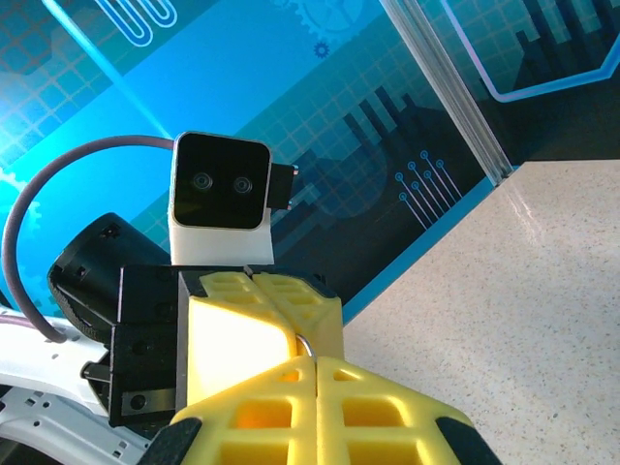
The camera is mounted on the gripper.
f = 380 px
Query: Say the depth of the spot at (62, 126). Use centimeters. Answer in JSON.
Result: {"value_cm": 63.2}
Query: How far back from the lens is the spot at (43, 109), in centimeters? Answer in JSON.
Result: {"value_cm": 62.1}
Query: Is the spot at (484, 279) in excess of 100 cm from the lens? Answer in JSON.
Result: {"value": false}
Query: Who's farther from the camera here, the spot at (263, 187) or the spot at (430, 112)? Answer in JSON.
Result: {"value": "spot at (430, 112)"}
